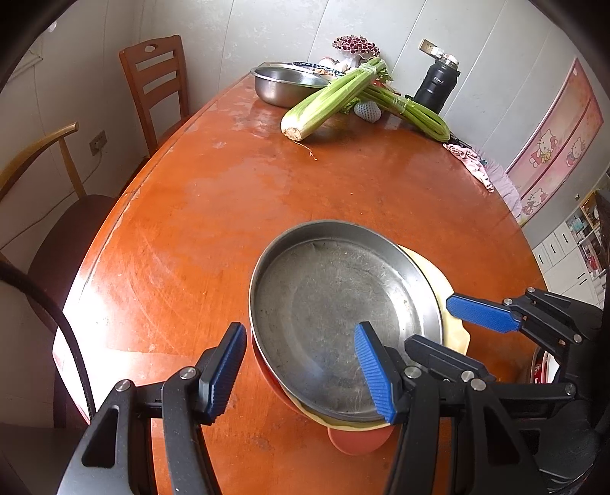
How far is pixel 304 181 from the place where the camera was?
0.262 meters

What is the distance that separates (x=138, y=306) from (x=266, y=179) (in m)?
0.187

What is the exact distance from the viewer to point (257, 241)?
0.202 m

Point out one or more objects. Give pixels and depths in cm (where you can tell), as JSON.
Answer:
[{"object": "yellow plate", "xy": [453, 327], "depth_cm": 14.2}, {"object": "red-orange dish", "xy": [358, 439], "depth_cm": 10.8}, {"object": "steel plate", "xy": [336, 324], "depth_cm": 15.0}, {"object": "pink cartoon poster", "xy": [556, 144]}, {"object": "round wooden table", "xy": [214, 198], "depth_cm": 21.7}]

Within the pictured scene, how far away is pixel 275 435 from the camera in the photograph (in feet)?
0.405

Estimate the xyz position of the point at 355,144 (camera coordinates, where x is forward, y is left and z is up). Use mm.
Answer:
(356, -92, 209)

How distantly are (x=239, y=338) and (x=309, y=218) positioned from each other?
0.155m

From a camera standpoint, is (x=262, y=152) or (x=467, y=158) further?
(x=467, y=158)

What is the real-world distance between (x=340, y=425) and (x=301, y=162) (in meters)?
0.285

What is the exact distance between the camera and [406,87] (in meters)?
0.812

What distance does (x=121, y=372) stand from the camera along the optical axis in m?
0.115

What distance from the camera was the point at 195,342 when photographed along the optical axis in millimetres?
144

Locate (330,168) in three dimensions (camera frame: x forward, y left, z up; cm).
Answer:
(29.2, -3.7, 13.2)

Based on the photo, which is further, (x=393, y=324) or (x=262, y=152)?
(x=262, y=152)

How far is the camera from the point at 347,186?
10.96 inches

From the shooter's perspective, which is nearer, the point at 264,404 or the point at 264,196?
the point at 264,404

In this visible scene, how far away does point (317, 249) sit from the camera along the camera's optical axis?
169mm

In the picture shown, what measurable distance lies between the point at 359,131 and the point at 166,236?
1.320 feet
